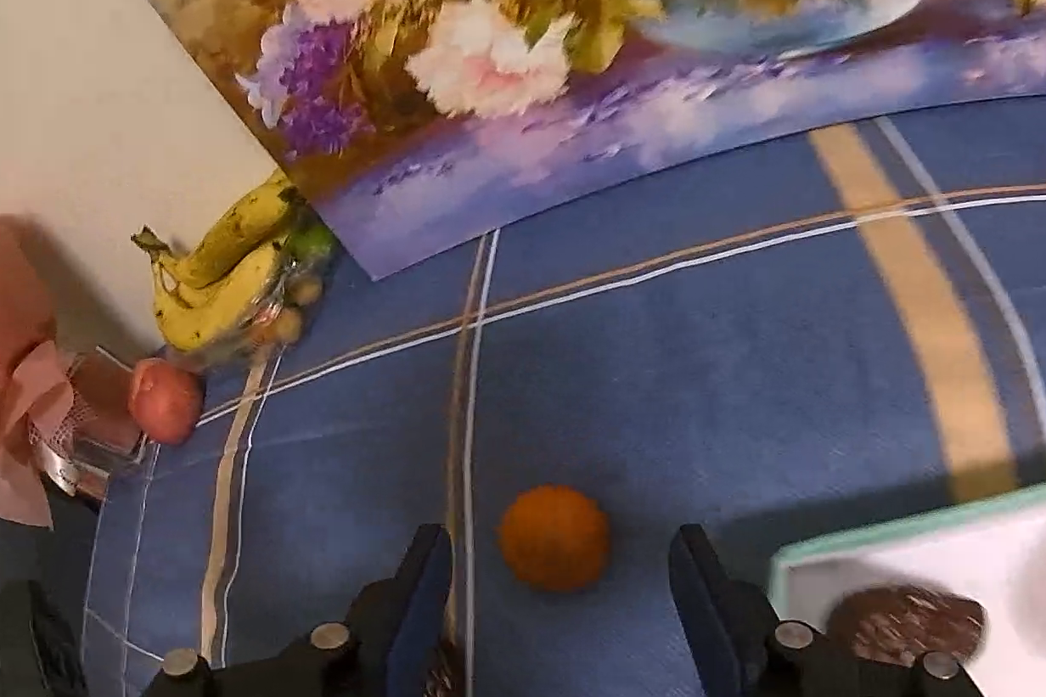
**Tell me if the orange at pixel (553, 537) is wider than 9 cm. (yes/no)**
no

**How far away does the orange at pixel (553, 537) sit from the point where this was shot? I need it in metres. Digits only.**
0.171

